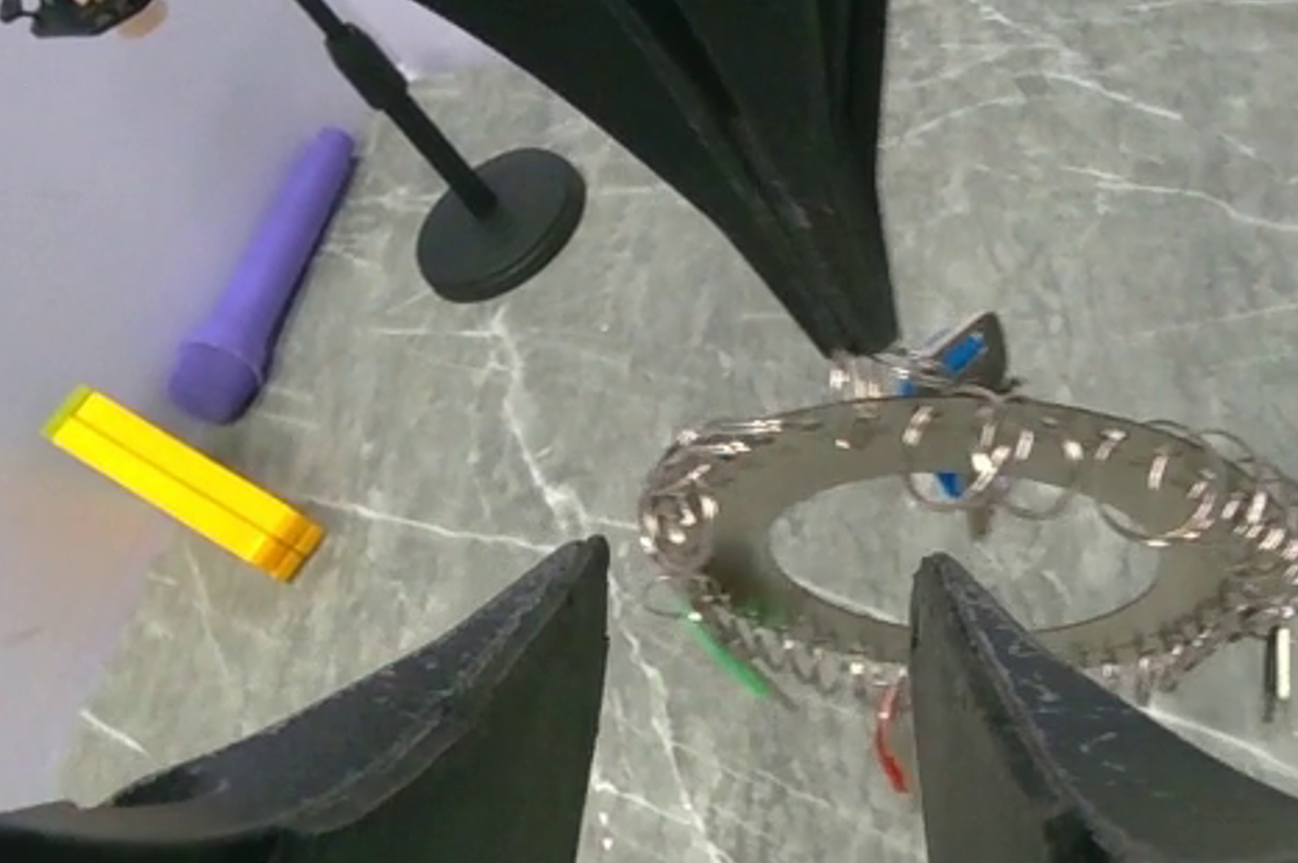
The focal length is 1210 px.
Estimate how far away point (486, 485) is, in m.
0.604
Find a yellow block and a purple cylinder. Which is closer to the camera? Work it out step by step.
Yellow block: pixel (101, 432), depth: about 60.6 cm
Purple cylinder: pixel (224, 354), depth: about 70.3 cm
Compare the depths: 60.6 < 70.3
Closer: yellow block
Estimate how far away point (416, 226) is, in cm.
76.0
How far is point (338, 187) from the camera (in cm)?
81.1
